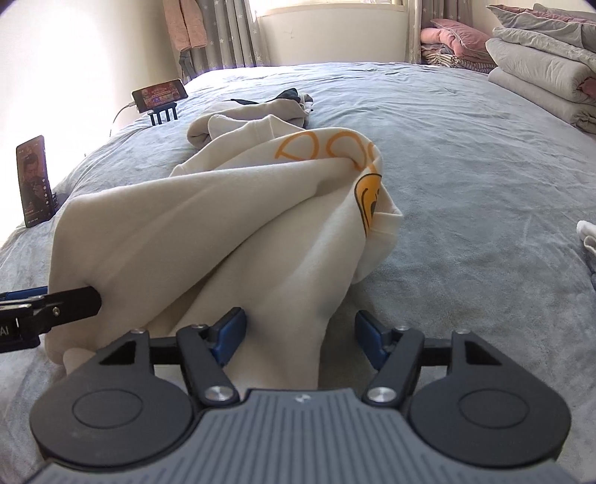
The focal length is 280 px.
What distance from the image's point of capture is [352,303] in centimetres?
17.3

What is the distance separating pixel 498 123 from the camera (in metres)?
0.44

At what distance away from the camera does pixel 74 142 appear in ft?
3.27

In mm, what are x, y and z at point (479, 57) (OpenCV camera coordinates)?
(1218, -1290, 1248)

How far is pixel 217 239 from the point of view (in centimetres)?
12.8

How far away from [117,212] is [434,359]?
148 millimetres

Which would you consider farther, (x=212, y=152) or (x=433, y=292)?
(x=212, y=152)

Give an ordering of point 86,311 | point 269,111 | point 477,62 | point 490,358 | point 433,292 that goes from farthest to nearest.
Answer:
point 477,62 > point 269,111 > point 433,292 > point 86,311 > point 490,358

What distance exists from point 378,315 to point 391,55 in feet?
8.31

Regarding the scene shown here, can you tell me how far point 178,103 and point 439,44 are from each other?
75.20 inches

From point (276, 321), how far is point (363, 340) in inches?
1.48

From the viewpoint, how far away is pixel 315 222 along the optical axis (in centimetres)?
13.5

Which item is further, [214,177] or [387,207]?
[387,207]

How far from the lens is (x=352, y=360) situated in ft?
0.47

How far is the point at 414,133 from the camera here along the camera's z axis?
38.1cm

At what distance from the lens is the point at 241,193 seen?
130 millimetres

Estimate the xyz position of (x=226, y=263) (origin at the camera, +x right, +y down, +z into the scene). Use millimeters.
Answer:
(-37, 9, 135)

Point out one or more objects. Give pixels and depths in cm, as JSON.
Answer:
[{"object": "sweatshirt", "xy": [209, 231], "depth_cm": 12.5}]
